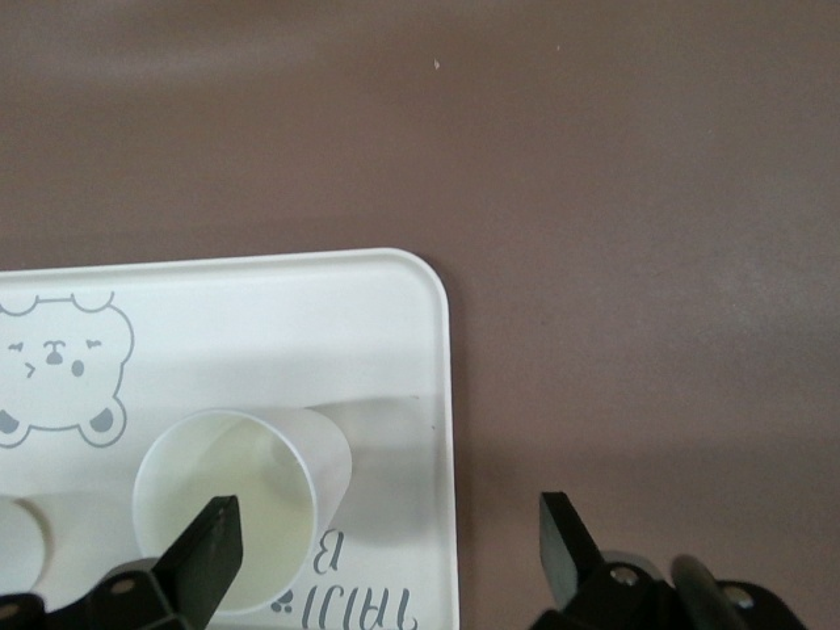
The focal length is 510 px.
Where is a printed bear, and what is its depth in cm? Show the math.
Pixel: (66, 351)
Opposite edges: (66, 298), (66, 428)
Apparent size = 428 - 298 = 130 px
Actual size ≈ 7.8 cm
Depth = focal length * actual size / apparent size = 510 * 7.8 / 130 = 30.6 cm
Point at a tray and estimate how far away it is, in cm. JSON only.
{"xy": [339, 334], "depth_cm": 27.5}
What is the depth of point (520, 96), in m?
0.269
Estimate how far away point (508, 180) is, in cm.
26.8
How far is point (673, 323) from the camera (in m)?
0.252
